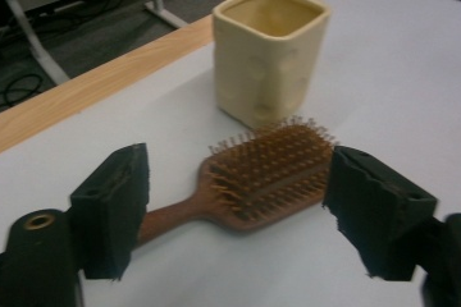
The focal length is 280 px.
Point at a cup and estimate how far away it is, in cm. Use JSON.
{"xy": [252, 33], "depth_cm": 21.9}
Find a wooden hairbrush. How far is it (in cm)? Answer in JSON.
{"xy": [263, 175], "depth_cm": 22.7}
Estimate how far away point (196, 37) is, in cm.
45.6
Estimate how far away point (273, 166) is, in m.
0.23
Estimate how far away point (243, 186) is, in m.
0.23
